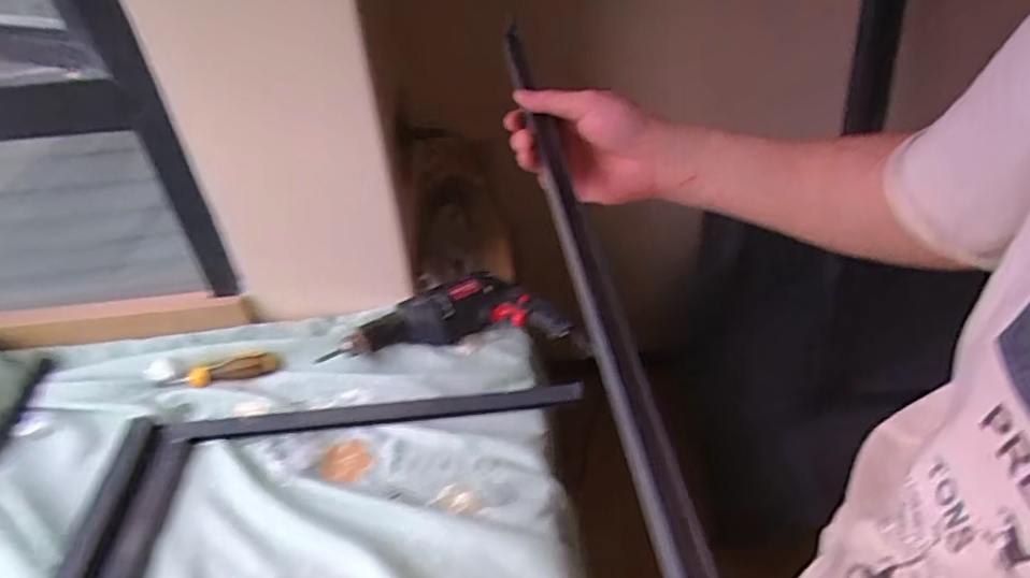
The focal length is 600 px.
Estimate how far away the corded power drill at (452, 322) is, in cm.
87.3
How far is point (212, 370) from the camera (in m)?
0.809
